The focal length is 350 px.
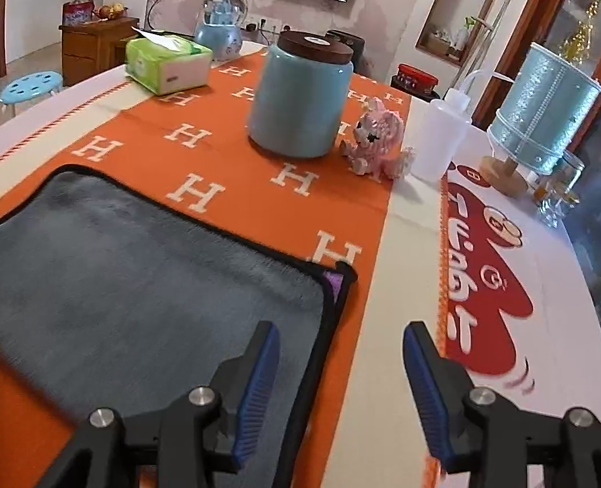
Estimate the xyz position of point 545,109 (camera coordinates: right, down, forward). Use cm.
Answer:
(36.0, -20.3, 39.4)

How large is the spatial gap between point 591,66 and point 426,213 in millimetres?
755

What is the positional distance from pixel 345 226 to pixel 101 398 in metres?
0.270

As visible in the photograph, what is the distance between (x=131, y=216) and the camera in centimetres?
28.4

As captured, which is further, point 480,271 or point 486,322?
point 480,271

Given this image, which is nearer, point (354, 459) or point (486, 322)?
point (354, 459)

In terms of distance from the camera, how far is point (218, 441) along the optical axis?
0.224ft

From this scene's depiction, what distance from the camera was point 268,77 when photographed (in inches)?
14.43

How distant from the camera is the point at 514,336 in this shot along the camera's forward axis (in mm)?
293

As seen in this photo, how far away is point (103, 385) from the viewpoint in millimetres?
183

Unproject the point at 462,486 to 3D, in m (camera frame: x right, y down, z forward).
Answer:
(0.108, 0.174, 0.181)

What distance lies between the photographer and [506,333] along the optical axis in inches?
11.60

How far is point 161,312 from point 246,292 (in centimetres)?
6.7

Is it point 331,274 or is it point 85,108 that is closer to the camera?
point 331,274

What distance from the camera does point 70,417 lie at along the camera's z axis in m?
0.159

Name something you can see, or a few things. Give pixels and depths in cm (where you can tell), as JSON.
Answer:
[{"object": "glass dispenser", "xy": [558, 187]}, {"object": "white squeeze bottle", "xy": [439, 141], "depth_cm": 42.3}, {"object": "pink toy", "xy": [379, 141], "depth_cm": 40.3}]

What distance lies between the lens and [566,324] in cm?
32.2

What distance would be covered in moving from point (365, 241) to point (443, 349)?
0.133m
